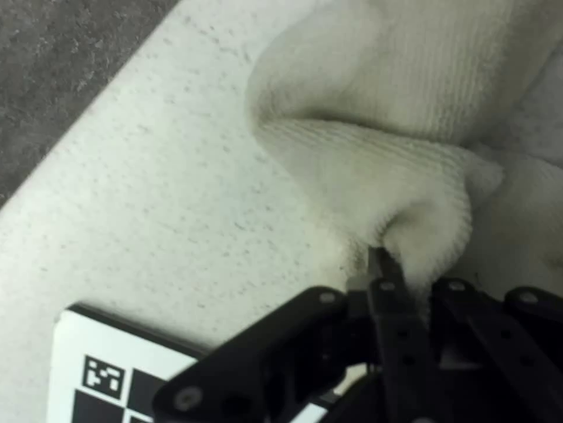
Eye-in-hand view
the spot at column 17, row 74 rearward offset from the spot at column 215, row 98 (cm) ... 93.6
closer to camera (the spot at column 33, row 329 vs the spot at column 426, row 241) ... spot at column 426, row 241
depth order the spot at column 546, row 246 vs the spot at column 109, row 240 - farther ... spot at column 109, row 240
sensor-to-spot at column 438, row 203 distance (cm) ... 13.3
the spot at column 426, row 241 to the spot at column 546, row 246 dist (cm) ... 5.3
